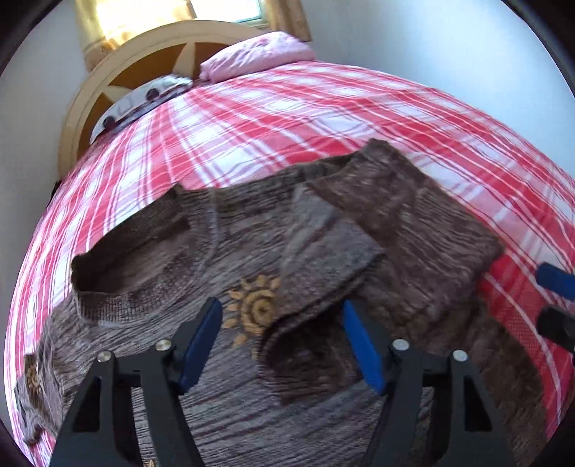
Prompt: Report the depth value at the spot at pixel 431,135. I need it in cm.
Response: 25.1 cm.

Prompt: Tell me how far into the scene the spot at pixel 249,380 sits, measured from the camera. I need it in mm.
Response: 111 mm.

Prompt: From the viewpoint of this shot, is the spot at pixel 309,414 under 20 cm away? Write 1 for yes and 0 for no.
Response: 1

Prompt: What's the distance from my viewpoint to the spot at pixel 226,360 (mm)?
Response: 120 mm.

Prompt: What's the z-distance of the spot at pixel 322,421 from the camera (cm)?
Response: 9.0 cm.

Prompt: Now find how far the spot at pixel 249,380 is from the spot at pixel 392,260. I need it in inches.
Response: 4.6 in.

